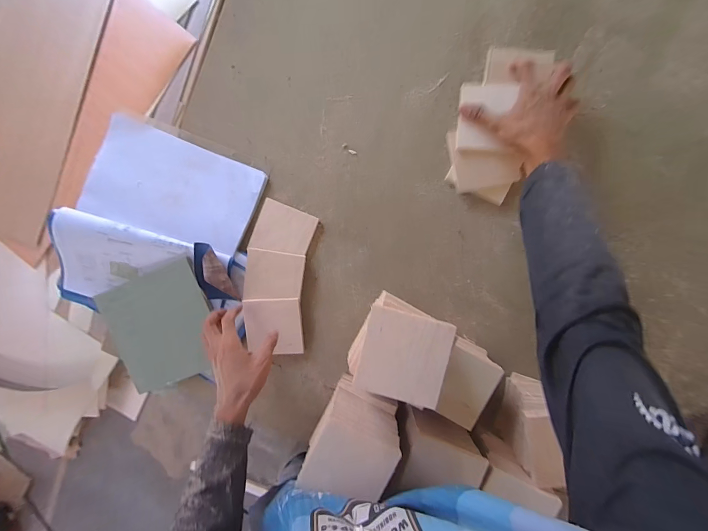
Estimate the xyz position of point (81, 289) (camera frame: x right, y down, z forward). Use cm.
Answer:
(-50.1, 4.4, 59.3)

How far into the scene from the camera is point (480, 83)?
20.90 inches

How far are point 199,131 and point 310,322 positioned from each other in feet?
1.30

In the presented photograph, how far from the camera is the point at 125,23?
4.124 ft

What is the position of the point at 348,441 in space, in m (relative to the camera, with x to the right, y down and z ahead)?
(-0.007, 0.225, 0.413)

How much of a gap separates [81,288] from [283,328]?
0.38 metres

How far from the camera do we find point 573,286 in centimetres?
35.6

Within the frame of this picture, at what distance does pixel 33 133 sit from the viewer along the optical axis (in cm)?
128.2

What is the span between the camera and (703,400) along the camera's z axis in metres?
0.52

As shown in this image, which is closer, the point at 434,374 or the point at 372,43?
the point at 434,374

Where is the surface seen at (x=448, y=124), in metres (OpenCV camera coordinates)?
(0.158, -0.234, 0.537)

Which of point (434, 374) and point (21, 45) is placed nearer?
point (434, 374)

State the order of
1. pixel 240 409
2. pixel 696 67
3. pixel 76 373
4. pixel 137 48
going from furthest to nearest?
pixel 76 373, pixel 137 48, pixel 696 67, pixel 240 409

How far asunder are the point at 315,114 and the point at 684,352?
2.403 feet

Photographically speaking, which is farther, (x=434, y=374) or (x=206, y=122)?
(x=206, y=122)

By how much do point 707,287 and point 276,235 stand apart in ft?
2.32

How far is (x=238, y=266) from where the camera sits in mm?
576

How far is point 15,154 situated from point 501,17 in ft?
5.80

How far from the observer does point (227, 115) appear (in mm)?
572

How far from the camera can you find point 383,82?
21.73 inches

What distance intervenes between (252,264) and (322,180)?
19.0 centimetres

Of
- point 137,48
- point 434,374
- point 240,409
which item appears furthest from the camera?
point 137,48

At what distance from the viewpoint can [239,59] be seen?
55.9 cm
